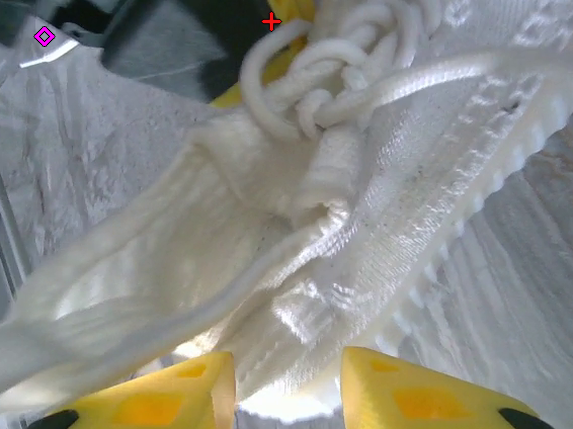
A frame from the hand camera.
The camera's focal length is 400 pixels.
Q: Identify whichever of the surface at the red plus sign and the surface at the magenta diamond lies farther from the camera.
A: surface at the magenta diamond
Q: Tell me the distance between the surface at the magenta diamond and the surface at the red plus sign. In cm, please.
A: 24.3
